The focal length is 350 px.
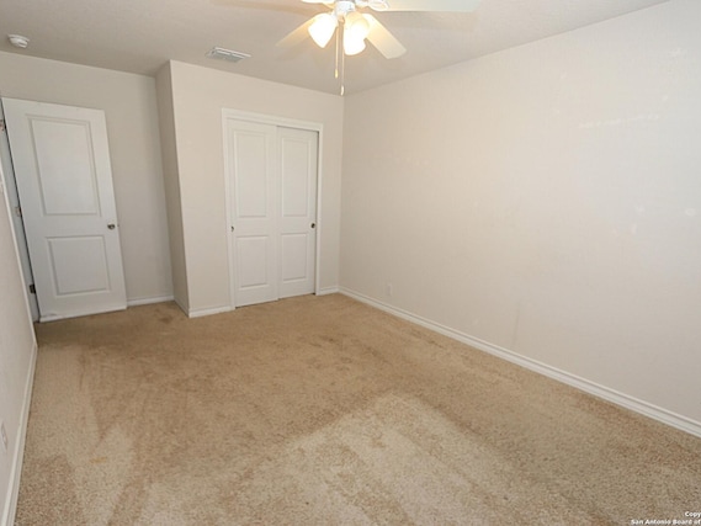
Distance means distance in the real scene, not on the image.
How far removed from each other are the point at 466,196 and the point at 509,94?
82cm

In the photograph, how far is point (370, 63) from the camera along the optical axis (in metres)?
2.95

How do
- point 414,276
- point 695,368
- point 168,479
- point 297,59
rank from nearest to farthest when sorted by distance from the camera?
point 168,479 → point 695,368 → point 297,59 → point 414,276

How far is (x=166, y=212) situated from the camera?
380 cm

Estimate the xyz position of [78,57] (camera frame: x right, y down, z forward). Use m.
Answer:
(-2.36, -1.78, 2.93)

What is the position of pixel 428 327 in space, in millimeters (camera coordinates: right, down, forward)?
(777, 644, 3493)

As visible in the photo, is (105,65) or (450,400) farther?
(105,65)

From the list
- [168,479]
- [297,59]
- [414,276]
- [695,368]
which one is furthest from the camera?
[414,276]

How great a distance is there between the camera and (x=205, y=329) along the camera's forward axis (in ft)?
10.7

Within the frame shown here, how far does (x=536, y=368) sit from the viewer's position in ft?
8.97

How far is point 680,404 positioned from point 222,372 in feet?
9.73

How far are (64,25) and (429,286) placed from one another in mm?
3486

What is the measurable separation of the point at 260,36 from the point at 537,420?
318 cm

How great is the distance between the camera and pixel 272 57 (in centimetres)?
287

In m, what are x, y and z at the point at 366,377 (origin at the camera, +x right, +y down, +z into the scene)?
(0.12, 0.85, 2.56)

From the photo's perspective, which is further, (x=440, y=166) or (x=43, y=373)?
(x=440, y=166)

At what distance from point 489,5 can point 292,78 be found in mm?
2021

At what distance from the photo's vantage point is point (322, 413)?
2.13m

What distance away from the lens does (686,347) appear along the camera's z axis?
2084mm

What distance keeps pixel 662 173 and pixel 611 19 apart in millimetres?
978

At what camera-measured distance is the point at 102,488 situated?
154 centimetres

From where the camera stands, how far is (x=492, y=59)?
8.84 feet

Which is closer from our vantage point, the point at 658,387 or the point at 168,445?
the point at 168,445
